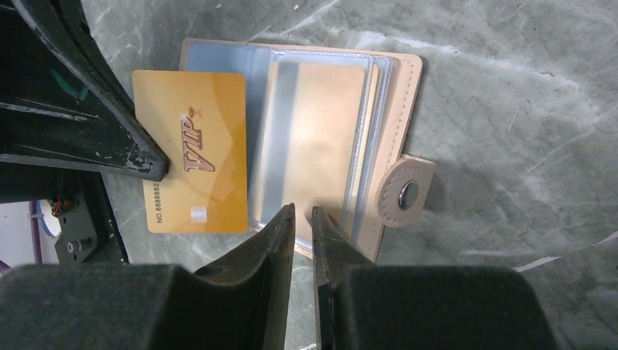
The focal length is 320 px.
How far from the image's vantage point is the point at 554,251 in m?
0.11

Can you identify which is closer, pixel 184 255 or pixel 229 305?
pixel 229 305

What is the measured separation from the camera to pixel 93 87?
0.14 metres

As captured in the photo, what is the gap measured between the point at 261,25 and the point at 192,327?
0.17 meters

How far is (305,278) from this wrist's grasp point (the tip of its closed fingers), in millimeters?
42

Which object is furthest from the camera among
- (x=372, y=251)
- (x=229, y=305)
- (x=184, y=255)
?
(x=184, y=255)

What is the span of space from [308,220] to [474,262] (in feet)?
0.25

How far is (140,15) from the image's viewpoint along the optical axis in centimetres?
24.6

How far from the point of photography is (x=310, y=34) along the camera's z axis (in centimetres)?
16.0

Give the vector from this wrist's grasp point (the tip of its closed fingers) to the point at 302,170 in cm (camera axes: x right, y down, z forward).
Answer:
(0.0, -2.0, 0.9)

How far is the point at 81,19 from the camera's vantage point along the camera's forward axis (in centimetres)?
15.6

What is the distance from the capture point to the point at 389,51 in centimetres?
13.8

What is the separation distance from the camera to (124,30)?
0.854ft

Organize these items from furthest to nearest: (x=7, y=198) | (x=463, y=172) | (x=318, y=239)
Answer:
(x=7, y=198)
(x=463, y=172)
(x=318, y=239)

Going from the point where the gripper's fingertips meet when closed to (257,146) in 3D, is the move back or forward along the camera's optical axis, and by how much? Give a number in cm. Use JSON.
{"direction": "forward", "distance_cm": 2.4}

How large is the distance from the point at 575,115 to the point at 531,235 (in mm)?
44

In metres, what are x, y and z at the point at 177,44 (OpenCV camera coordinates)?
(-0.097, -0.090, 0.221)

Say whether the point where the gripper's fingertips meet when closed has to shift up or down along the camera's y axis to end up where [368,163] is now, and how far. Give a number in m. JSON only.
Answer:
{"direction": "up", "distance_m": 0.023}

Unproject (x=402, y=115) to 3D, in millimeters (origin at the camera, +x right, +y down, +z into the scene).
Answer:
(37, -24, 133)

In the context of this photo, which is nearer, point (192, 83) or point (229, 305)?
point (229, 305)

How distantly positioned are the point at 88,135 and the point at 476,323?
0.572 ft

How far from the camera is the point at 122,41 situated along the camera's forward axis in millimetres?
262

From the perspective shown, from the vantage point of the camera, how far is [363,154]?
141mm

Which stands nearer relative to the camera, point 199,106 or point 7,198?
point 199,106

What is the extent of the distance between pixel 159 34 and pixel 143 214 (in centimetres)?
14.1

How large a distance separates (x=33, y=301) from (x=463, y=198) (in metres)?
0.13

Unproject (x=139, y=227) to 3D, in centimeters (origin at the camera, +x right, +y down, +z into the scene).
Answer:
(-14.6, 4.5, 26.1)
